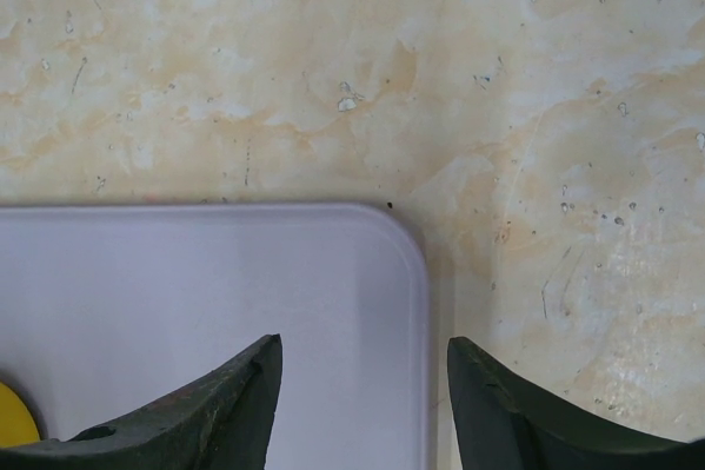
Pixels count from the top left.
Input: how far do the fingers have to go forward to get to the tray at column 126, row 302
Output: 67 millimetres.
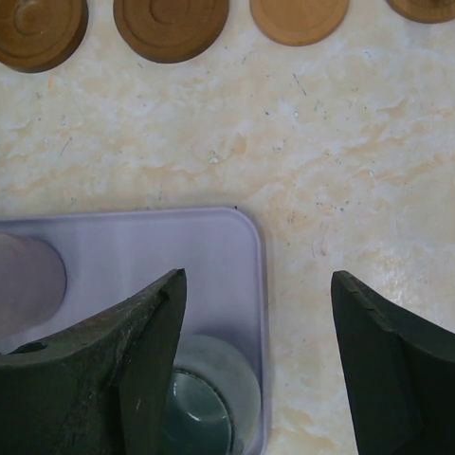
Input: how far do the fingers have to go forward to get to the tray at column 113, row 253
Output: 117 millimetres.
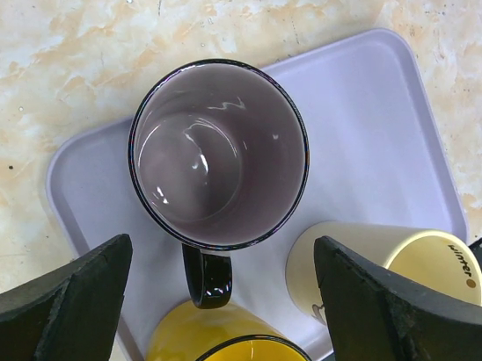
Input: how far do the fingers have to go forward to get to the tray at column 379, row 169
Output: 129 millimetres.
